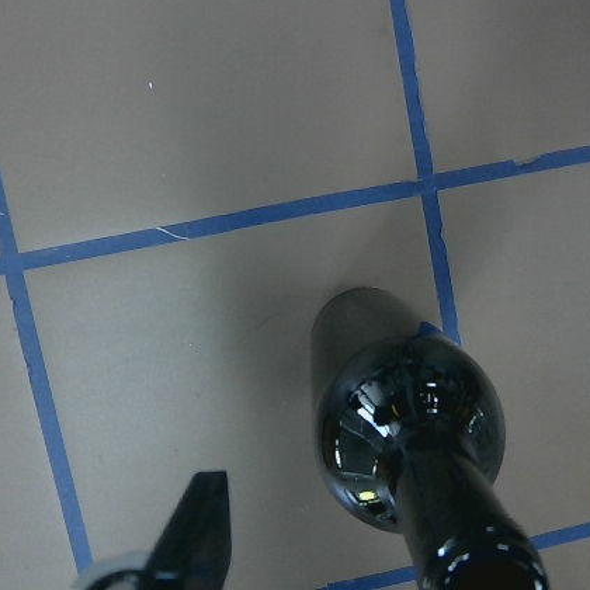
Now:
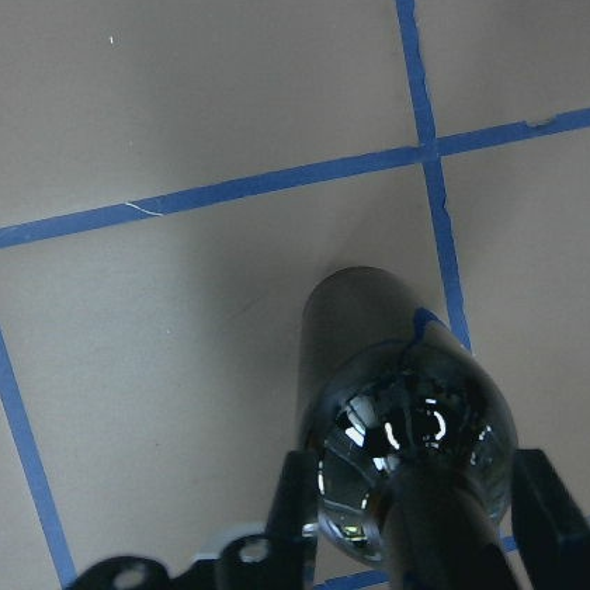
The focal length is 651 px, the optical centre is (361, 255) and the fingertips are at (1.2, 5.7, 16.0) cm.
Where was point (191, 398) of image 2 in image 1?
[209, 407]
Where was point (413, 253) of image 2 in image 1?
[412, 277]
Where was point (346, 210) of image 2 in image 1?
[352, 236]
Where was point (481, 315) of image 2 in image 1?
[473, 334]
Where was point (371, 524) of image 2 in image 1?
[383, 486]
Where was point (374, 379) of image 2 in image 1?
[380, 367]
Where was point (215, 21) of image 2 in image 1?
[240, 70]
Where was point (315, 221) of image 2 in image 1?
[324, 246]
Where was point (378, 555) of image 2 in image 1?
[389, 511]
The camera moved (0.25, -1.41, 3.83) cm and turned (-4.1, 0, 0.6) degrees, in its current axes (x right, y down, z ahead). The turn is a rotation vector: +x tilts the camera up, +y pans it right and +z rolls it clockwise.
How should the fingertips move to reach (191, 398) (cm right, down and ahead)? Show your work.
In image 1: (209, 407)
Lens distortion: small
With the camera's turn undone = (209, 407) rotated by (4.1, 0, -0.6) degrees = (212, 360)
Shift in y = 360 − 398 = -38 px
Pixels from centre = 360 − 255 = 105 px
Depth = (focal length × move down − pixels from centre × move ahead) / shift = (651 × (-1.41) − 105 × 3.83) / (-38) = (-917.91 − 402.15) / (-38) = -1320.06 / (-38) = 34.7 cm
Right of the camera = (x − centre x) × depth / focal length = (191 − 361) × 34.7 / 651 = -9.1 cm
Down from the camera = (y − centre y) × depth / focal length = (398 − 255) × 34.7 / 651 = 7.6 cm
From the fingertips = (right, down, depth) − fingertips = (-9.1, 7.6, 34.7) − (1.2, 5.7, 16.0) = (-10.3, 1.9, 18.7) cm
Would closing now pinch that exact spot? no
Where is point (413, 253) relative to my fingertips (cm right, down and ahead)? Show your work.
In image 1: (412, 277)
Lens distortion: small
With the camera's turn undone = (412, 277) rotated by (4.1, 0, -0.6) degrees = (412, 230)
Shift in y = 230 − 253 = -23 px
Pixels from centre = 230 − 255 = -25 px
Depth = (focal length × move down − pixels from centre × move ahead) / shift = (651 × (-1.41) − (-25) × 3.83) / (-23) = (-917.91 − (-95.75)) / (-23) = -822.16 / (-23) = 35.7 cm
Right of the camera = (x − centre x) × depth / focal length = (413 − 361) × 35.7 / 651 = 2.9 cm
Down from the camera = (y − centre y) × depth / focal length = (253 − 255) × 35.7 / 651 = -0.1 cm
From the fingertips = (right, down, depth) − fingertips = (2.9, -0.1, 35.7) − (1.2, 5.7, 16.0) = (1.7, -5.8, 19.7) cm
Would closing now pinch that exact spot? no
